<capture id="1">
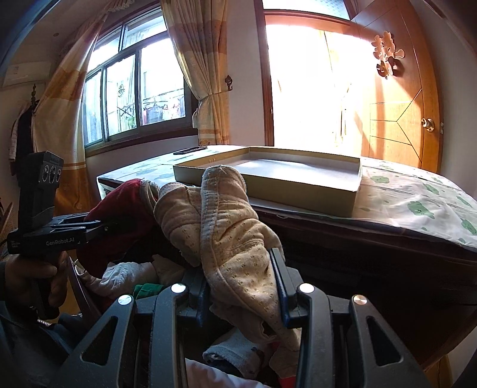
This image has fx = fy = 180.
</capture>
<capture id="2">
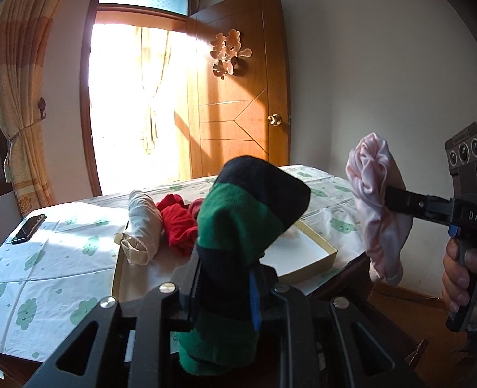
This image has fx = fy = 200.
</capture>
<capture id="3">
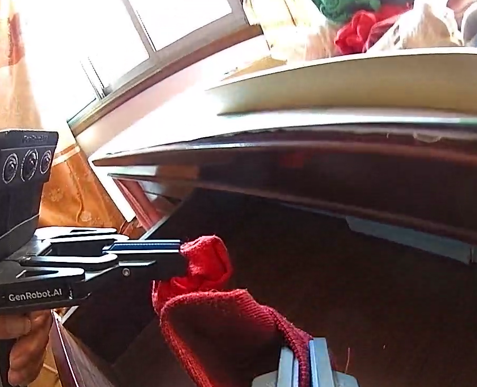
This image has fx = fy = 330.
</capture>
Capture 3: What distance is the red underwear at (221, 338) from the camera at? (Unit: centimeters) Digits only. 11.4
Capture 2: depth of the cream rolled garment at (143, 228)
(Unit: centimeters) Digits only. 28.5
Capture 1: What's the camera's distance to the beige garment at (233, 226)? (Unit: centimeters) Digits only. 9.8
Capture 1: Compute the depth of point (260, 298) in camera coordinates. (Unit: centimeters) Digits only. 7.6
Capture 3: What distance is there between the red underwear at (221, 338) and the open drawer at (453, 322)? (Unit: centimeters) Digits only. 19.7
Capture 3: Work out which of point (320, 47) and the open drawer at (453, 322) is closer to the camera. open drawer at (453, 322)
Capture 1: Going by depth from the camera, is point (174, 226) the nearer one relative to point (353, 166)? yep
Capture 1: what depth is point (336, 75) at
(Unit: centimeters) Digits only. 206.5
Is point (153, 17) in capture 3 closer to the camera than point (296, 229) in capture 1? nope
